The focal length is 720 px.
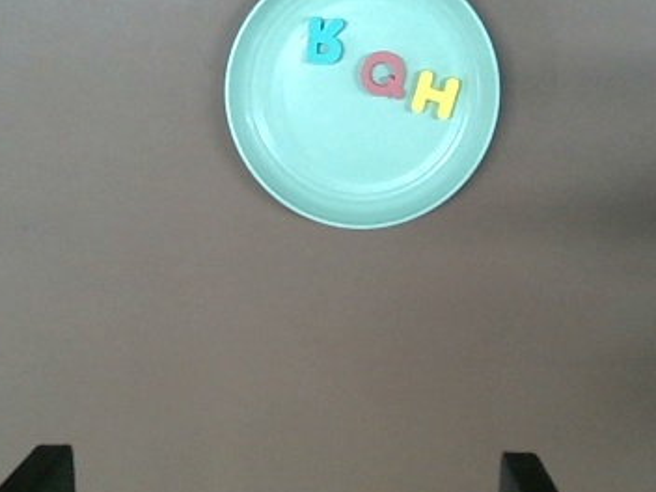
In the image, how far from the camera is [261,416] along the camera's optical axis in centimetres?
64.4

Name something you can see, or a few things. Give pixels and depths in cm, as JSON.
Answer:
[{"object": "mint plate", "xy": [330, 163], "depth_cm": 56.0}]

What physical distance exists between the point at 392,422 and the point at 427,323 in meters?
0.099

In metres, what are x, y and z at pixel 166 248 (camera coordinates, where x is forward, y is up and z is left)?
(0.597, -0.002, 0.133)

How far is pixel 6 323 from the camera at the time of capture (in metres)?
0.626

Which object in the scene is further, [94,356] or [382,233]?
[94,356]

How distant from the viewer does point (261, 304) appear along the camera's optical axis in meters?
0.609

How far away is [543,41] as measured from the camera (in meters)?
0.530

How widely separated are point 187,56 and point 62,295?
0.757 ft

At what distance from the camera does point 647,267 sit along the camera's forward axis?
0.582 m

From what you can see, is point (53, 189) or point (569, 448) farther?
point (569, 448)

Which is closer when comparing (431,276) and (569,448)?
(431,276)

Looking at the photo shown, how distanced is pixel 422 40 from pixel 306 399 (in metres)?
0.318

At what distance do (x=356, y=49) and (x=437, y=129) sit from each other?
0.280ft

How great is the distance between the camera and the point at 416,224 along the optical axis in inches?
22.81

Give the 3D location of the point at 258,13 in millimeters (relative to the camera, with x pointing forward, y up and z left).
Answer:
(512, 167, 50)

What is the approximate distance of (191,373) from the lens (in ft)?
2.078

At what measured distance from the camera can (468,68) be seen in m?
0.527
